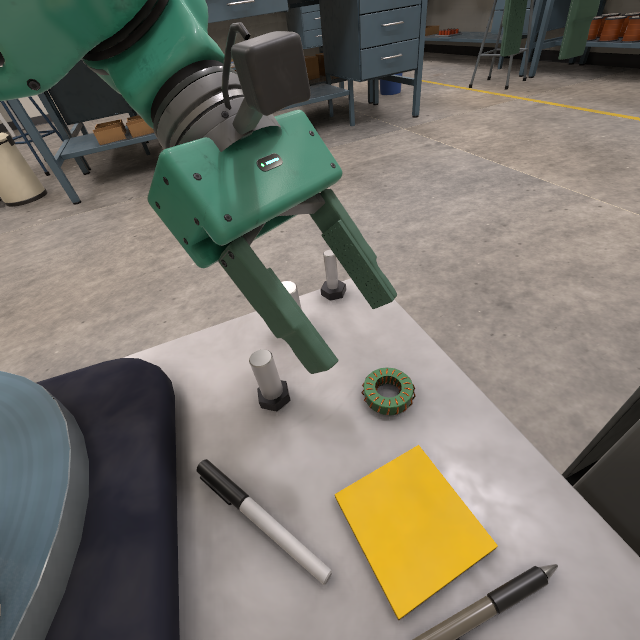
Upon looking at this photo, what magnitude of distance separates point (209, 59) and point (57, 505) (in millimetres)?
305

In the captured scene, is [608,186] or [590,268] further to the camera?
[608,186]

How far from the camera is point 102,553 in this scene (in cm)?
23.7

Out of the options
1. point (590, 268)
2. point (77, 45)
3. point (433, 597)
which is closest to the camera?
point (77, 45)

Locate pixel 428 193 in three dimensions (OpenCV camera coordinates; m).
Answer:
(0.524, -0.610, 1.645)

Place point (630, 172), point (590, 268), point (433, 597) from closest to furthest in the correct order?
point (433, 597), point (590, 268), point (630, 172)

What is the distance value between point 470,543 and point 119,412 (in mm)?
315

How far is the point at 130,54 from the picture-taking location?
19.0cm

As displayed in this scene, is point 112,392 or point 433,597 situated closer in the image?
point 433,597

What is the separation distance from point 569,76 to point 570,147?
1.84m

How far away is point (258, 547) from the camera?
0.853 feet

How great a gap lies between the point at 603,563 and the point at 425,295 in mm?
927

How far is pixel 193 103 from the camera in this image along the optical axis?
0.594ft

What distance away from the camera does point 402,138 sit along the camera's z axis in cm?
228.7

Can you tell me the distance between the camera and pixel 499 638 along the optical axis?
0.687ft

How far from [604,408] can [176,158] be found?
3.172 feet

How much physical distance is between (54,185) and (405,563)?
3139 millimetres

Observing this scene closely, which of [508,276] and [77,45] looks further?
[508,276]

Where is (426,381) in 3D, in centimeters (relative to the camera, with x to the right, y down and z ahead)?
(11.0, 6.3, 35.1)

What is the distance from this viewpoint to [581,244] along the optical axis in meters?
1.21

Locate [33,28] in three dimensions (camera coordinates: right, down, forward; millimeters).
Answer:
(-143, -146, 170)

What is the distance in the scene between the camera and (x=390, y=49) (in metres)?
2.25

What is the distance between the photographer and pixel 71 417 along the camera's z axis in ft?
1.03
